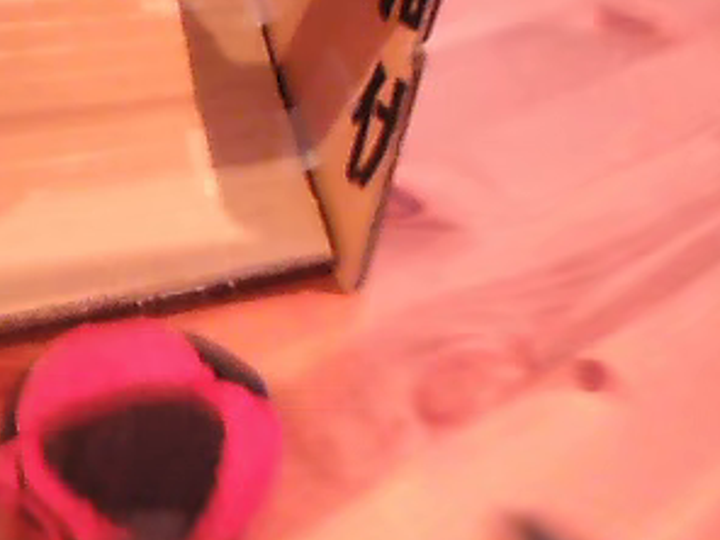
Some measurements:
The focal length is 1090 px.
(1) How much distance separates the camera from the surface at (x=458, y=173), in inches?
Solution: Approximately 14.5 in.
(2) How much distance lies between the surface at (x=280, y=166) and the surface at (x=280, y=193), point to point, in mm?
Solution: Approximately 8 mm.
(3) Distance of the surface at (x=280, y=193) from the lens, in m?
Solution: Approximately 0.297 m.
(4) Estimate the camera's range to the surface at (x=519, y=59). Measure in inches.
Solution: Approximately 17.2 in.
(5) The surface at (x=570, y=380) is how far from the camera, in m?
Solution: Approximately 0.301 m.
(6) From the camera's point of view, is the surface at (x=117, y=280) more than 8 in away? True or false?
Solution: True.
